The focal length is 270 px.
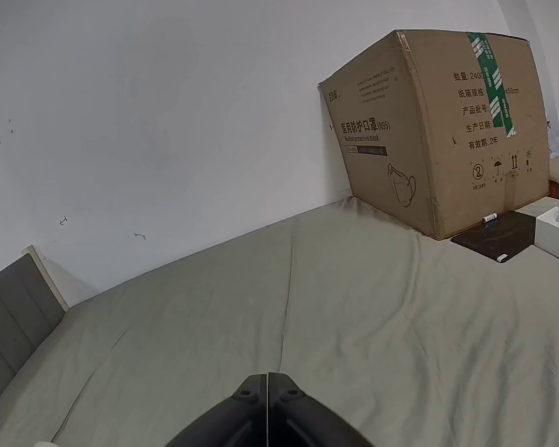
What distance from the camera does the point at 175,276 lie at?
0.942 meters

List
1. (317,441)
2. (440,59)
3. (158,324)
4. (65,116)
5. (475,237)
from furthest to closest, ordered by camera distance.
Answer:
1. (65,116)
2. (158,324)
3. (475,237)
4. (440,59)
5. (317,441)

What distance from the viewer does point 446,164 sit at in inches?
21.98

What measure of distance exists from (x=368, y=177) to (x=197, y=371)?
818mm

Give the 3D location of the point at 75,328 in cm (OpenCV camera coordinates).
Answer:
(-78.5, 37.8, 80.1)

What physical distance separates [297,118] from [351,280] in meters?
0.758

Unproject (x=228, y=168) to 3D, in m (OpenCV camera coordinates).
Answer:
(-0.204, -0.227, 1.092)

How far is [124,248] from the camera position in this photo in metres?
1.101

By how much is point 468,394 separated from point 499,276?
26.9 cm

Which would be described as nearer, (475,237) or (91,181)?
(475,237)

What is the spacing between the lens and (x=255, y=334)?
49.1 cm

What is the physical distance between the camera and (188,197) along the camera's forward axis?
43.11 inches

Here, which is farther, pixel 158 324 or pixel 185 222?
pixel 185 222

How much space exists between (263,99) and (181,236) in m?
0.665

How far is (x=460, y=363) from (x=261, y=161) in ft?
3.218

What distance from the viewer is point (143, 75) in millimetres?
939

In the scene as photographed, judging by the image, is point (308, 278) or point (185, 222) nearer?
point (308, 278)

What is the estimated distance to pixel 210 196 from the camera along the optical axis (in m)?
1.107

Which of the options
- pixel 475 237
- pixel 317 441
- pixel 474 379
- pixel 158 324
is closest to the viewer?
pixel 317 441

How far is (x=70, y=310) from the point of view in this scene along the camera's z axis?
1.040 metres

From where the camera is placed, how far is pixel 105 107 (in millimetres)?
941

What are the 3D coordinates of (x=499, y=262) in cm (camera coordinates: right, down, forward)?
(44.6, 5.9, 43.8)

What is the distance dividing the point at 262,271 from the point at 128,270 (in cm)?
75.7
